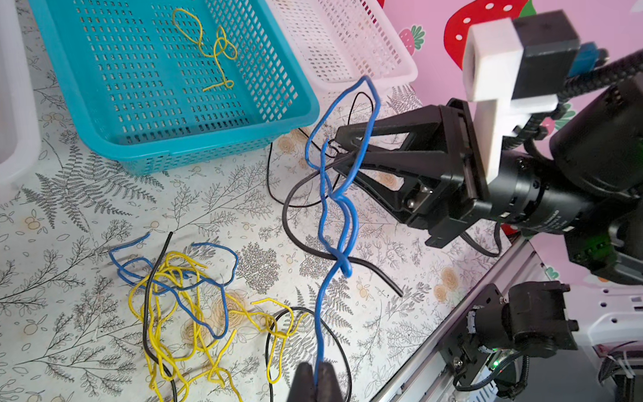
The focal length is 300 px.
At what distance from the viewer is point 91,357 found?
0.273 meters

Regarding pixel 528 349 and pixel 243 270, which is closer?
pixel 243 270

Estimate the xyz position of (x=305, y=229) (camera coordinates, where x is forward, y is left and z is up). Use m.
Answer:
(0.437, 0.024, -0.040)

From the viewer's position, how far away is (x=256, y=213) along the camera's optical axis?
411 millimetres

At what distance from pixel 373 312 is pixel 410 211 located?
0.243 m

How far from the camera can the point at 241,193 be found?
0.412 metres

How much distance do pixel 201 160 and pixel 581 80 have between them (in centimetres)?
37.4

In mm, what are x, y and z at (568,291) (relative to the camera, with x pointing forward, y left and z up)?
(399, -326, -111)

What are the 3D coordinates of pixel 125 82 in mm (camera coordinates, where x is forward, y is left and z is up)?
(392, 258, 145)

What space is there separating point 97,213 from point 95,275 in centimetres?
6.4

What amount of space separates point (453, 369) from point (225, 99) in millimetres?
515

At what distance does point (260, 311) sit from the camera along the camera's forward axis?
0.362 m

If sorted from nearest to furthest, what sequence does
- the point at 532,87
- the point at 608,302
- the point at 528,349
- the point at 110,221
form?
1. the point at 532,87
2. the point at 110,221
3. the point at 608,302
4. the point at 528,349

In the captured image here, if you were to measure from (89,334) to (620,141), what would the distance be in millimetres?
439

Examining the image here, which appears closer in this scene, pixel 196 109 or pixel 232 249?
pixel 232 249

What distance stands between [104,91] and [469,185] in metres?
0.427

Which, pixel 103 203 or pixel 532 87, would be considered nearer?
pixel 532 87

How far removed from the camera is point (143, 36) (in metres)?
0.433

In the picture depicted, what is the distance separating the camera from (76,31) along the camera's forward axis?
1.269ft

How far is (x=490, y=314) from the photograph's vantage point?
47.3 centimetres

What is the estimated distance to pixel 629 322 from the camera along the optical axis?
350 mm

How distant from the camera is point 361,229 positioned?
488 mm

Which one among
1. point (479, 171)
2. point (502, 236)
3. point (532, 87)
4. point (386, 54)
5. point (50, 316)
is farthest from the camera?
point (502, 236)
